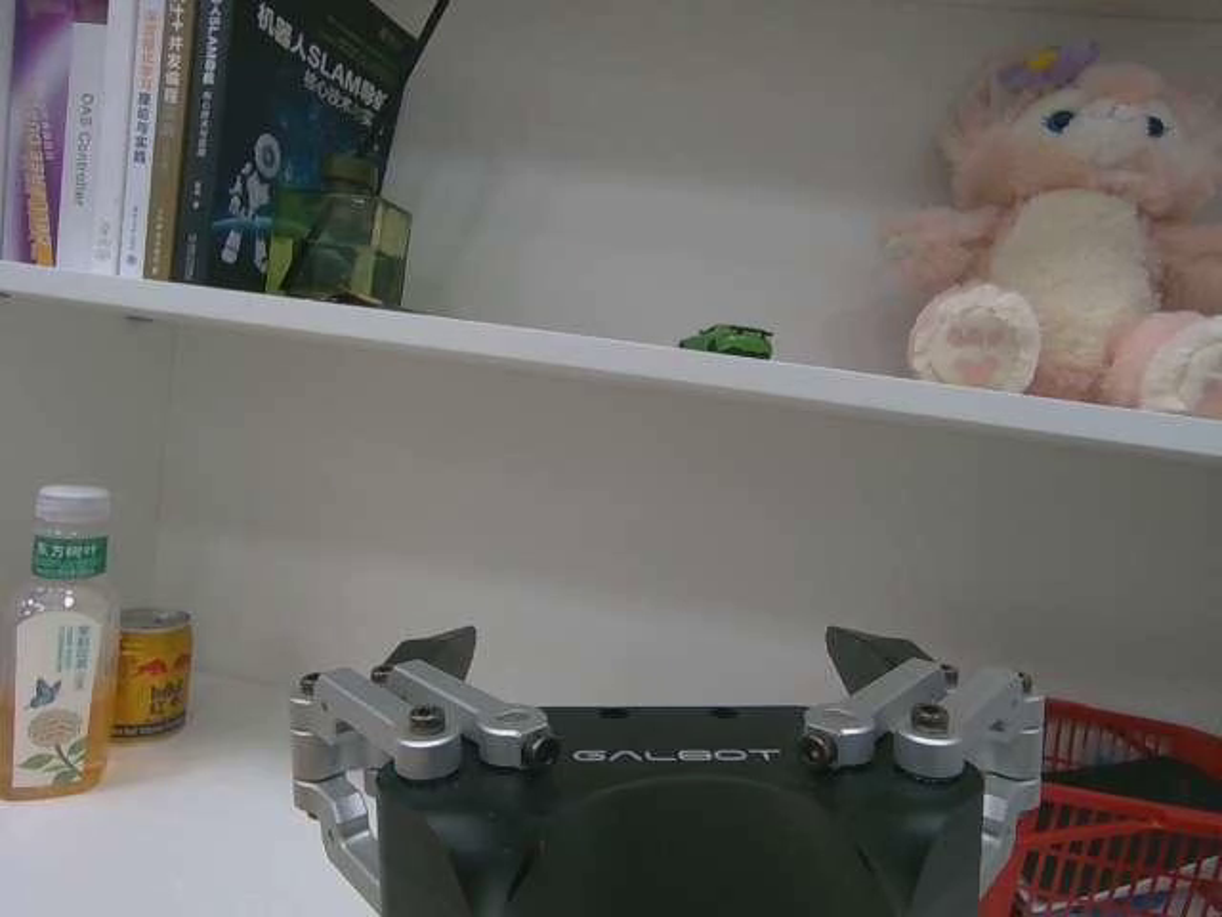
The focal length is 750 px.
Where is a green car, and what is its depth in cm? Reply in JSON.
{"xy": [739, 344], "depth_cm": 45.0}
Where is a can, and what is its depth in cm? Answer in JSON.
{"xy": [155, 635], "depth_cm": 57.4}
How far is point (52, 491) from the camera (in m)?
0.487
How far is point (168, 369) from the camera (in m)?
0.696
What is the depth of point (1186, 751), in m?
0.593
